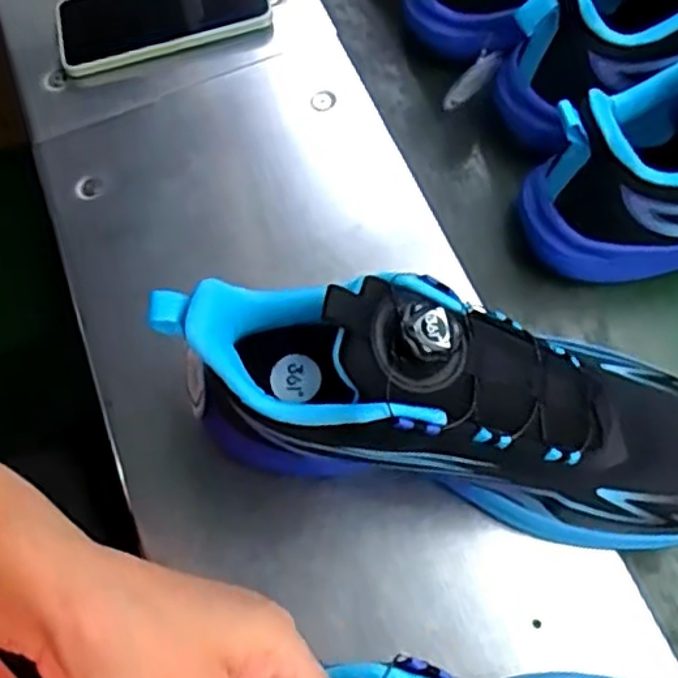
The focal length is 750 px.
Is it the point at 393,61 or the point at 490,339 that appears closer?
the point at 490,339

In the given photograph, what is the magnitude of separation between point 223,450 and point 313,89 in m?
0.262

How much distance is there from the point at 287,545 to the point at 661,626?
0.195 metres

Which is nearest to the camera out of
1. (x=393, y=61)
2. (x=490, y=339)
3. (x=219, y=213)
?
(x=490, y=339)

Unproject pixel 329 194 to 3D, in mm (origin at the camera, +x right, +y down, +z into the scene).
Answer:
(-10, -98, 505)

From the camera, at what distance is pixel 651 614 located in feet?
1.366

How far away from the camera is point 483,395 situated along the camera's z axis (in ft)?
1.094

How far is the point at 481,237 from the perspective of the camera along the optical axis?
0.512 meters

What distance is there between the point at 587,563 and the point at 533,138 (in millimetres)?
257

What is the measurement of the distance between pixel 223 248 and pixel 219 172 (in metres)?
0.057

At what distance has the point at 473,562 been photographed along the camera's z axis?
1.346ft

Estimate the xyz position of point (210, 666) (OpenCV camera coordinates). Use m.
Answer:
(-0.042, 0.102, 0.237)

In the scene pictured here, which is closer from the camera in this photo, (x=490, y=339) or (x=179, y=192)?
(x=490, y=339)

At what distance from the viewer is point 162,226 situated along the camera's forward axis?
48.4cm

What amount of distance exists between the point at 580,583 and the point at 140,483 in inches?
9.68

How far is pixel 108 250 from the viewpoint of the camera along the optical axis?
0.479 metres

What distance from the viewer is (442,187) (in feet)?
1.711

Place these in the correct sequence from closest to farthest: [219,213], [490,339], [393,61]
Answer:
[490,339], [219,213], [393,61]

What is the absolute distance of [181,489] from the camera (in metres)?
0.431

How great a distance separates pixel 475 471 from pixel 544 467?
0.030 meters

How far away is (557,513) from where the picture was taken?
383 millimetres

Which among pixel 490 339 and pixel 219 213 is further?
pixel 219 213

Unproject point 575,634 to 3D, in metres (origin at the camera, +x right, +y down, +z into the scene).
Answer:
(0.114, 0.146, 0.399)
